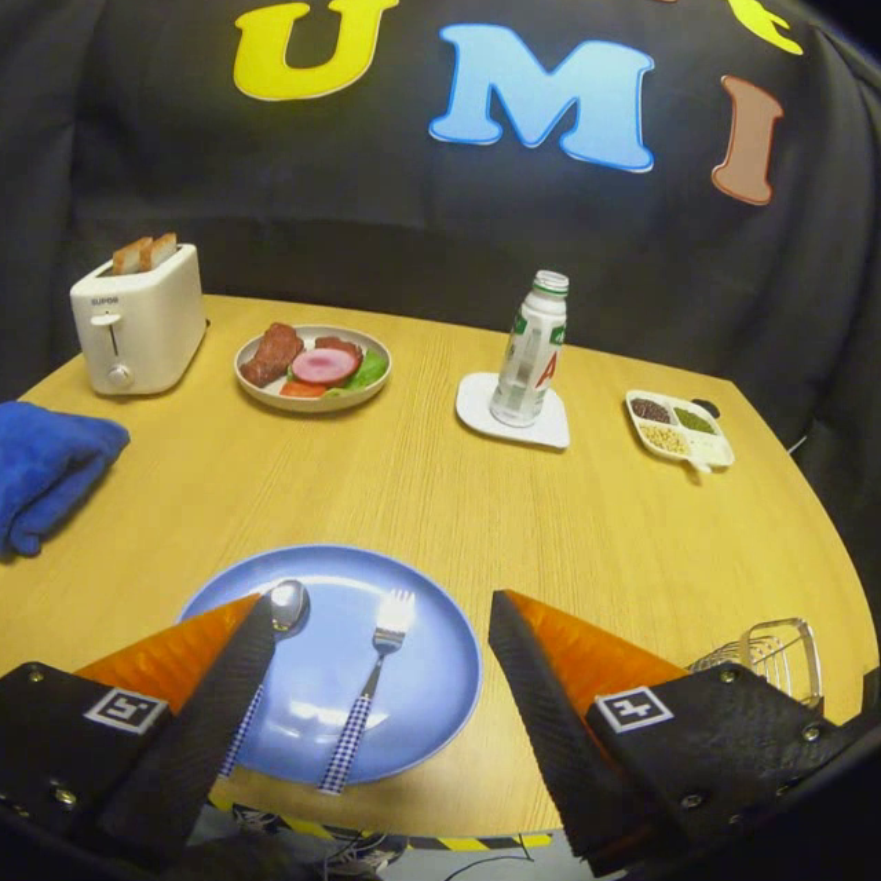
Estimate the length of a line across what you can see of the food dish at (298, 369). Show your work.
Physical size ≈ 20.3 cm
Edges: (234, 364), (389, 373)
Apparent size = √((389 - 234)² + (373 - 364)²) = 155 px
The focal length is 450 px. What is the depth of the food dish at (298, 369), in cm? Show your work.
Distance = focal length × physical size / apparent size = 450 × 20.3 / 155 = 58.9 cm
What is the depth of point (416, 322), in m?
0.758
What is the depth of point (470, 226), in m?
0.638
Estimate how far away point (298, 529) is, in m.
0.364
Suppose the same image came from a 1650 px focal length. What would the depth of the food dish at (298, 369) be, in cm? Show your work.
Distance = focal length × physical size / apparent size = 1650 × 20.3 / 155 = 216.1 cm
